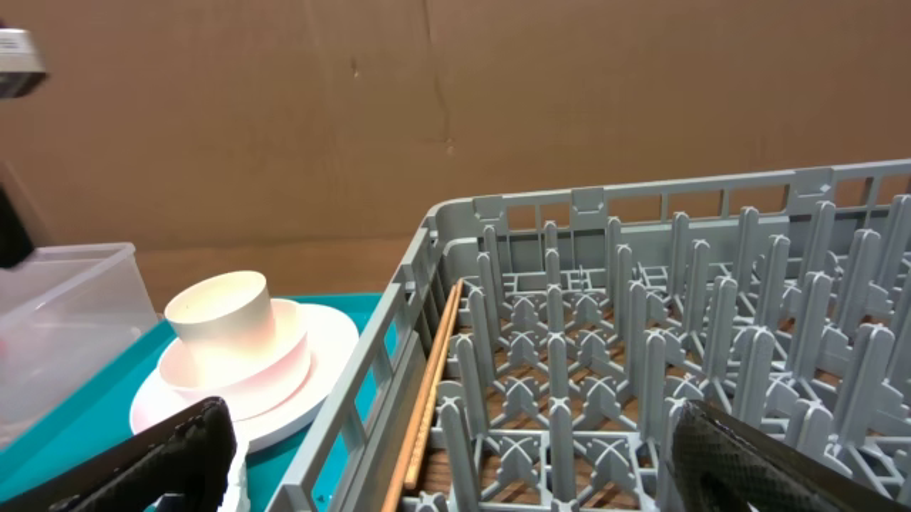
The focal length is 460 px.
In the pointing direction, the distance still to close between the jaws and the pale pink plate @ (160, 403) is 21.0 cm.
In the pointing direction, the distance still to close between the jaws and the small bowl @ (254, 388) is 19.4 cm.
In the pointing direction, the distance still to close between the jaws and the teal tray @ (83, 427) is 21.6 cm.
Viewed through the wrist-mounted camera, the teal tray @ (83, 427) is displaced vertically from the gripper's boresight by 22.2 cm down.
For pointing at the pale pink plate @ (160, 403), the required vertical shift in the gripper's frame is down.
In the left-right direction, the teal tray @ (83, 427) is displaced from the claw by 31.2 cm to the left.
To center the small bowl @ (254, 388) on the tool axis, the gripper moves 14.6 cm to the left and 15.9 cm down.
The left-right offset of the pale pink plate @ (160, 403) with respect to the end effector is 23.4 cm to the left.
